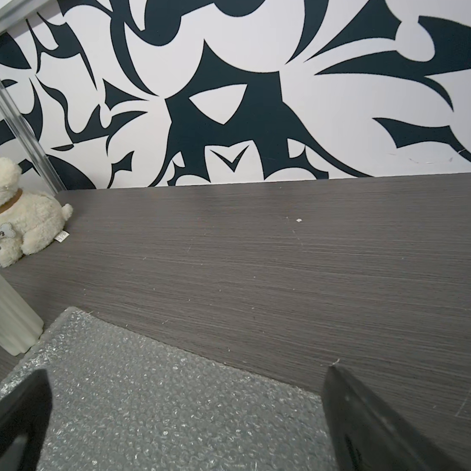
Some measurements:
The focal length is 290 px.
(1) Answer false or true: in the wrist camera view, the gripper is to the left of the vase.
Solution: false
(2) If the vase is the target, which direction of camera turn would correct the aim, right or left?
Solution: left
